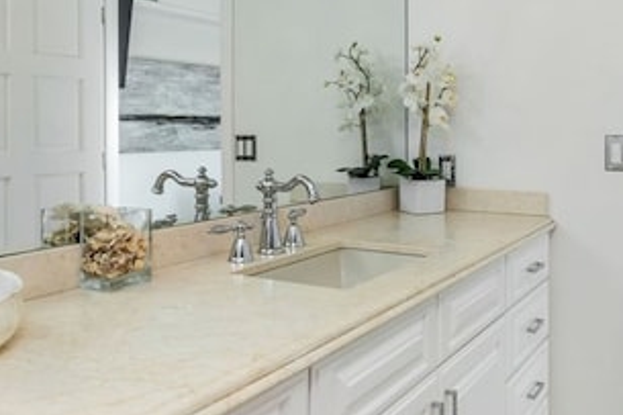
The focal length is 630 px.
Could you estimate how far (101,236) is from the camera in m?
1.35

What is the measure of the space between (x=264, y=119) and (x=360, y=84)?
51 centimetres

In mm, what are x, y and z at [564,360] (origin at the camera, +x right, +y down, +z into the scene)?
(872, 519, 2165)

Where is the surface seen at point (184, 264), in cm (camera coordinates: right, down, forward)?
(-30, 13, 161)

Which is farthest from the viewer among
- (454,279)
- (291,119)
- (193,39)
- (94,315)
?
(291,119)

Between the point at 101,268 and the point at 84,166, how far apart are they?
9.1 inches

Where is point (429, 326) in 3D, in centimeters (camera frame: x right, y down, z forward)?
(26, 25, 137)

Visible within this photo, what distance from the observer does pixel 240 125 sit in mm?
1867

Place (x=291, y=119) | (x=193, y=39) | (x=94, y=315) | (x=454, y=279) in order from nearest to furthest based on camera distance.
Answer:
1. (x=94, y=315)
2. (x=454, y=279)
3. (x=193, y=39)
4. (x=291, y=119)

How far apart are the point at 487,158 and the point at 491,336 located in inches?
31.3

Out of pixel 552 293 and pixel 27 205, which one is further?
pixel 552 293

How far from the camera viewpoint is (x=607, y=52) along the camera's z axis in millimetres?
1943

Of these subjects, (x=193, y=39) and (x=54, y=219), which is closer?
(x=54, y=219)

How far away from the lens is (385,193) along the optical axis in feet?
7.85

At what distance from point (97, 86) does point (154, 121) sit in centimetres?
19

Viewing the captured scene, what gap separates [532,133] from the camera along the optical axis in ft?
7.02

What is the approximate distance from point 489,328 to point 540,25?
3.54ft

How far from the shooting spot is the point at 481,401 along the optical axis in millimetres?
1613

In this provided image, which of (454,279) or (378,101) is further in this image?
(378,101)

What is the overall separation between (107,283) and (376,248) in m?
0.75

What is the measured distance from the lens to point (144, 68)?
1545 millimetres

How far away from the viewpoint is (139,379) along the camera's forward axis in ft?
2.88

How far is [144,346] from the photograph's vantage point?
3.29 ft
